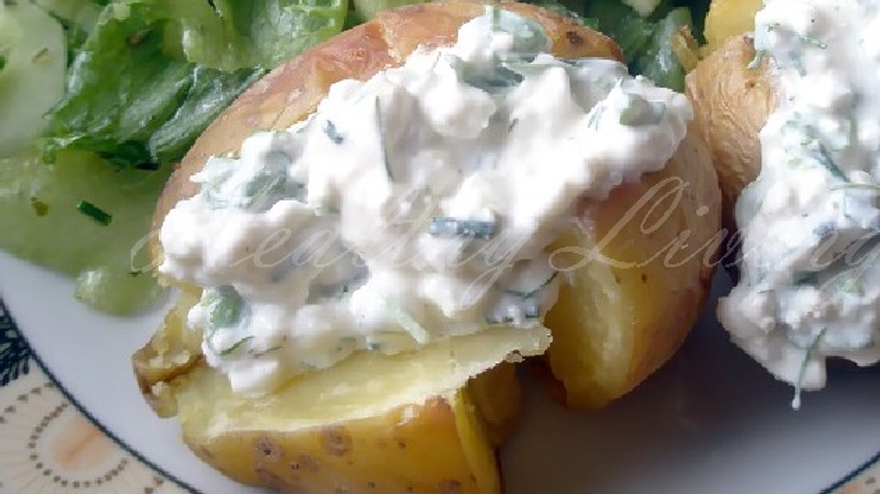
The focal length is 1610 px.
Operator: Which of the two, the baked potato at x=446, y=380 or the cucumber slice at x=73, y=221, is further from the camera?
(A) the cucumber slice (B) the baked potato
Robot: A
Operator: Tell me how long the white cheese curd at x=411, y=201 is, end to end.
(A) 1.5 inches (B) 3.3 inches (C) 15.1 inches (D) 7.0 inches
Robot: B
